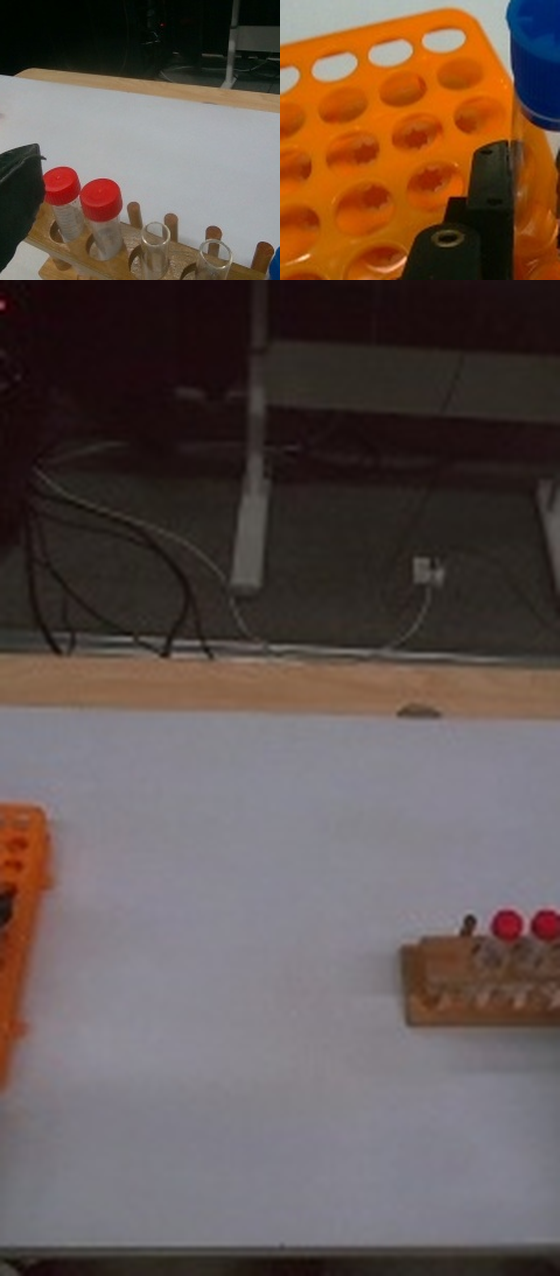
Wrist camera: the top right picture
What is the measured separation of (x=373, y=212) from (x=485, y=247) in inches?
2.41

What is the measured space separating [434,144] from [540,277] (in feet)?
0.214

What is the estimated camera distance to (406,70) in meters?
0.163

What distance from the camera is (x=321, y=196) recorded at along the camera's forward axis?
13.5 centimetres

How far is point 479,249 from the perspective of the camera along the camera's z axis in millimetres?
68

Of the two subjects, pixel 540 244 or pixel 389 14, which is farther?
pixel 389 14

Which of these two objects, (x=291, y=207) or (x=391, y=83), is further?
(x=391, y=83)

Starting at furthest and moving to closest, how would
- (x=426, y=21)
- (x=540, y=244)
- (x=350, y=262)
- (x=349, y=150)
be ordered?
(x=426, y=21)
(x=349, y=150)
(x=350, y=262)
(x=540, y=244)

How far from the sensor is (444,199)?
0.416 ft

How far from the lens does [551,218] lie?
0.280 ft

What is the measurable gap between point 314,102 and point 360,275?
71mm

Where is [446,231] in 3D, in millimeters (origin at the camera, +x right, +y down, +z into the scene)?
(5, 17, 74)

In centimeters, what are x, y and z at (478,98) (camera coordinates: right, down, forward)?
(2.2, -1.5, 14.9)

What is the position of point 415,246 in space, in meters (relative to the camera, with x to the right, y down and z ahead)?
(-0.001, 0.019, 0.070)

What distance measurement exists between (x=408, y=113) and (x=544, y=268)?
7.9 cm

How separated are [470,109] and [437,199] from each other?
0.127 ft

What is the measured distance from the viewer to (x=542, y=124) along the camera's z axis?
5.8 cm

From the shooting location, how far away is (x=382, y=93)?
159 mm

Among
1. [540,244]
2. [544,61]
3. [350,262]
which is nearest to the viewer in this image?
[544,61]

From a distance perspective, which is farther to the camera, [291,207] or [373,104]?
[373,104]

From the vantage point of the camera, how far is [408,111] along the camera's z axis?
15.0 centimetres

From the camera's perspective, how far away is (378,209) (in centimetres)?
13.2

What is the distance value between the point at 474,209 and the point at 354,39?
12.3 cm
